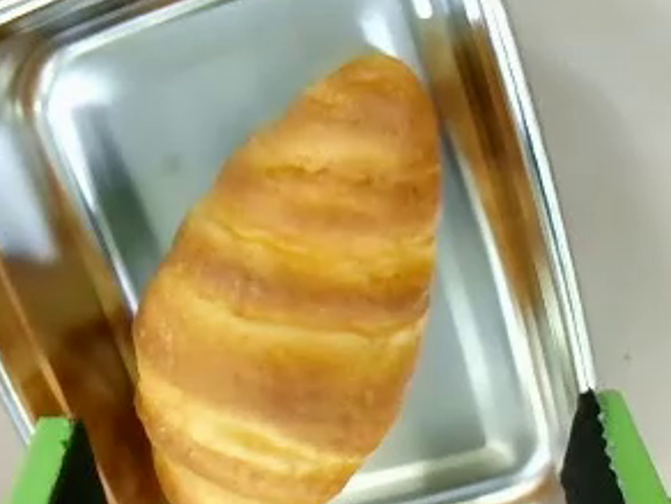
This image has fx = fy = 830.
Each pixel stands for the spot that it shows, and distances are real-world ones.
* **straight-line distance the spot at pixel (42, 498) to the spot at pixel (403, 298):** 9.0 centimeters
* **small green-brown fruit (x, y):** can't see any small green-brown fruit
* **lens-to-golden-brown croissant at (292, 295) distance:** 17.7 centimeters
